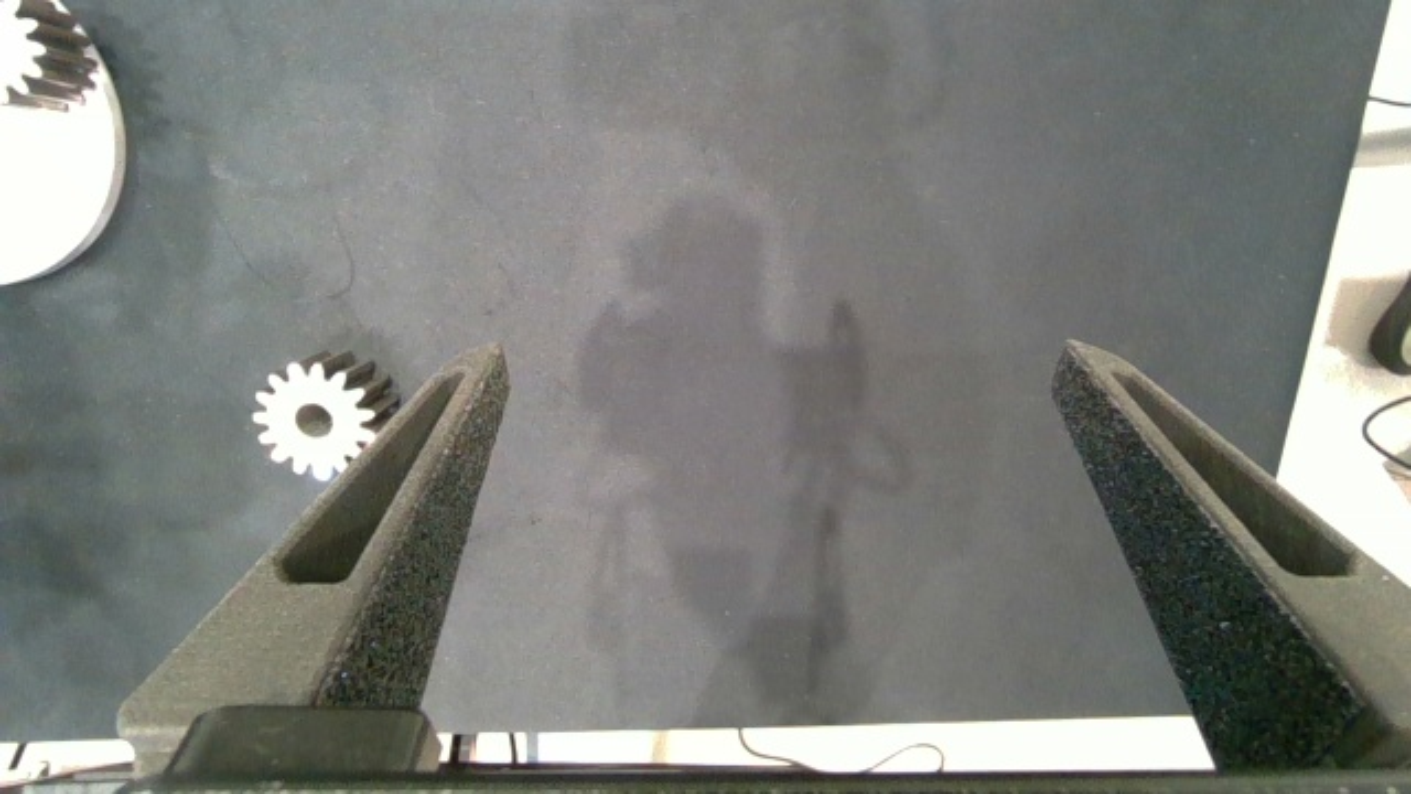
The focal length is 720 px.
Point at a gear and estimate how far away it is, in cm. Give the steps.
Position in the image: (331, 404)
Endpoints: (271, 457), (366, 361)
Size in the image = √((366 − 271)² + (457 − 361)²) = 135 px
Physical size ≈ 5.5 cm
Distance from the camera = focal length × physical size / size in the image = 720 × 5.5 / 135 = 29.3 cm
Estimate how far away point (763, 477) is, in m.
0.35
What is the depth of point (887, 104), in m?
0.31
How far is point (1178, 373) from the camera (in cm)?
34.7
